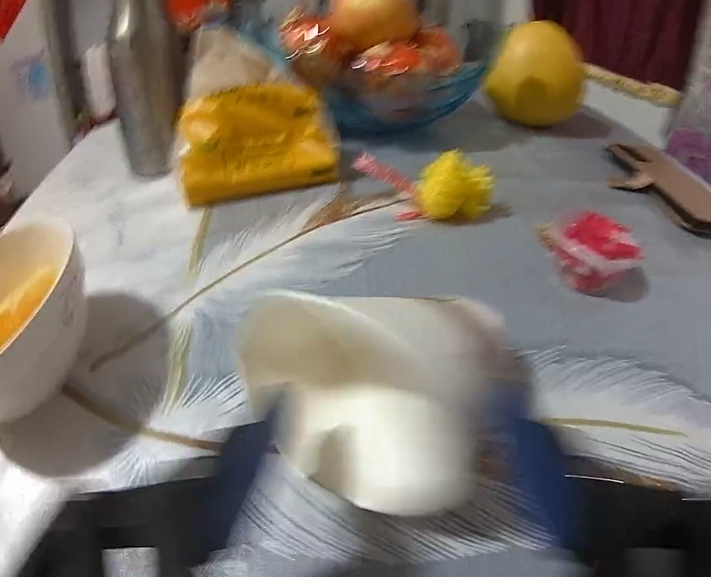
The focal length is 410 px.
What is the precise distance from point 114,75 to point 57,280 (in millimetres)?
246

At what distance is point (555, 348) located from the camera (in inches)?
7.25

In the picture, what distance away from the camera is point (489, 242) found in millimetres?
249

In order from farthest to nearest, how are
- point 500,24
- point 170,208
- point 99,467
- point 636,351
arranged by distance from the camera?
1. point 500,24
2. point 170,208
3. point 636,351
4. point 99,467

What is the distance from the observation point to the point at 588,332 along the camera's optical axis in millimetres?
190

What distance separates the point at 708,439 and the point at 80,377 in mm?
319

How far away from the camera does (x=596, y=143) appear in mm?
404

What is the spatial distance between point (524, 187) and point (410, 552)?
0.936 feet

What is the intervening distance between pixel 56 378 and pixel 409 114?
1.137 ft

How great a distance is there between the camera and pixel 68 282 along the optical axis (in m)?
0.146

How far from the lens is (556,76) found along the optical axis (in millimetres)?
362

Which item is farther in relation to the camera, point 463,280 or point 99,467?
point 463,280

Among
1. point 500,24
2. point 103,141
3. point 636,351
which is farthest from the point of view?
point 500,24

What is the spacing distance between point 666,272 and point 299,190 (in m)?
0.279

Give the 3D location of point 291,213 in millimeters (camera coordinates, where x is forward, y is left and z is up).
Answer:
(276, 44, 51)

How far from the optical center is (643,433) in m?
0.143

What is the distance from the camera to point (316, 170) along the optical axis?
0.297 meters

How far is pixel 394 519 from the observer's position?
12.9 centimetres

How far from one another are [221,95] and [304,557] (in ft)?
0.969

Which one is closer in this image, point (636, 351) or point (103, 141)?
point (636, 351)

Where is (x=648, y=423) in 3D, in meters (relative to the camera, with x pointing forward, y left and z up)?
(0.147, -0.135, -0.064)

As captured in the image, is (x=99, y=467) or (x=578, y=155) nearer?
(x=99, y=467)

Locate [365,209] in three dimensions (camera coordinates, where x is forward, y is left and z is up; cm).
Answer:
(27.9, -0.7, 5.5)
